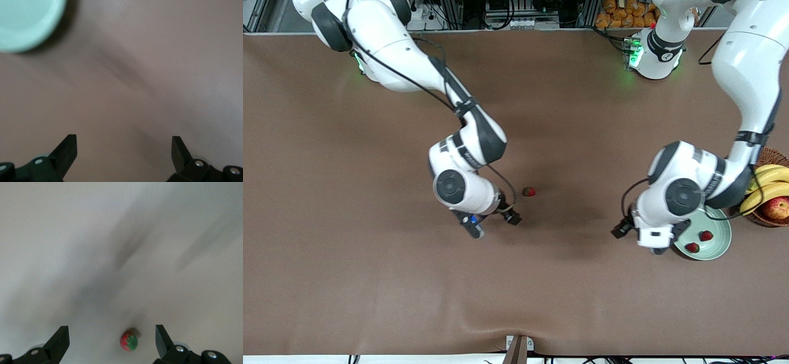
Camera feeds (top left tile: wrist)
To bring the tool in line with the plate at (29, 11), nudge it left.
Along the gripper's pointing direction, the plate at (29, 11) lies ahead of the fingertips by 9.0 centimeters.
